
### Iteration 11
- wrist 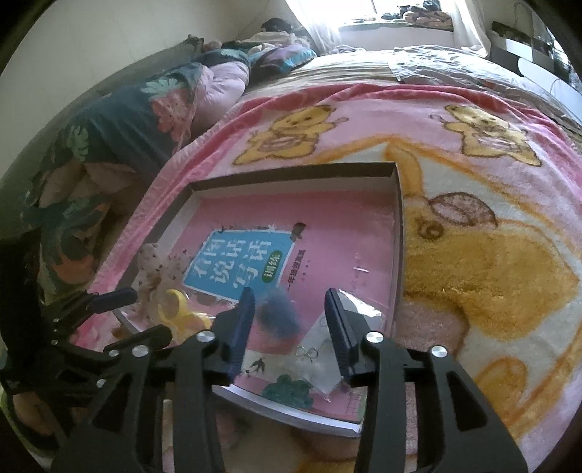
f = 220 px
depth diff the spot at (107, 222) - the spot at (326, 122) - 9 cm.
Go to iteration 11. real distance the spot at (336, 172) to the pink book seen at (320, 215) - 5 cm.

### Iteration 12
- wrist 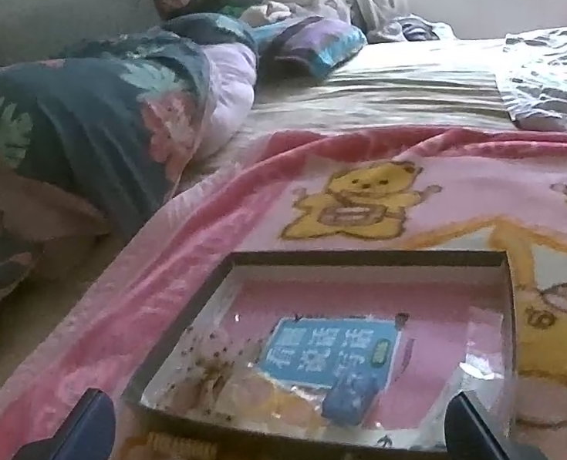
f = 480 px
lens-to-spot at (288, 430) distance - 32 cm.
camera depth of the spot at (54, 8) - 155 cm.

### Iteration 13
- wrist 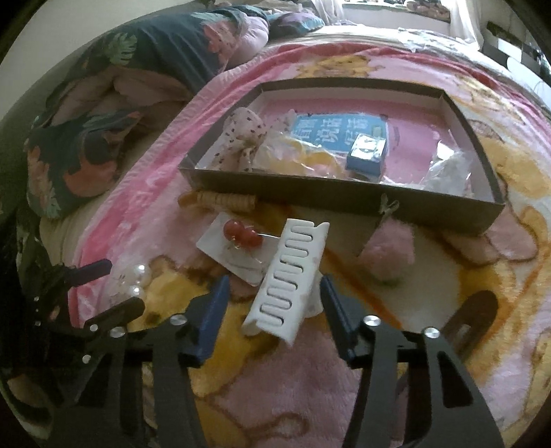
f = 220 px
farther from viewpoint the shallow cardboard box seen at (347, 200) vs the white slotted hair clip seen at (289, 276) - The shallow cardboard box.
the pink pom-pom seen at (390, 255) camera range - 11 cm.
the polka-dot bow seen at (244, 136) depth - 23 cm.

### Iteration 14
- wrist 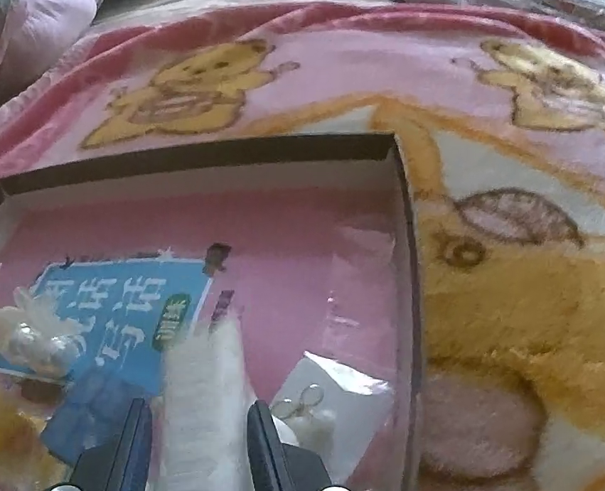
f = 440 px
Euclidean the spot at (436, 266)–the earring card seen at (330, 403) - 10 cm.
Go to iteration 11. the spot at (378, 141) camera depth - 29 cm.
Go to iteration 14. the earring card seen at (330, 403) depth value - 15 cm.
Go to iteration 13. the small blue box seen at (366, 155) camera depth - 16 cm.
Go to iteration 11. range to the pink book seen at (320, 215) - 23 cm.
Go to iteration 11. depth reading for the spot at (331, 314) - 10 cm.
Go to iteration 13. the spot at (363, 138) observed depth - 18 cm.
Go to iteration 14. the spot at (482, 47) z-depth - 42 cm.
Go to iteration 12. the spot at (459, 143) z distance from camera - 73 cm.
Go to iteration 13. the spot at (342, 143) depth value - 21 cm.
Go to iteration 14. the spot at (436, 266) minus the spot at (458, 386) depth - 5 cm.
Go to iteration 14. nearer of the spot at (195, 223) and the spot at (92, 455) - The spot at (92, 455).
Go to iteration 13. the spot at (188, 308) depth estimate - 8 cm.
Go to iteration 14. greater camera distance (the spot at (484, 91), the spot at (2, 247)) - The spot at (484, 91).
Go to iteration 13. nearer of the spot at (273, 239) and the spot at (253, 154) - The spot at (273, 239).
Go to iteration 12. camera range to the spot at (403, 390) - 35 cm.
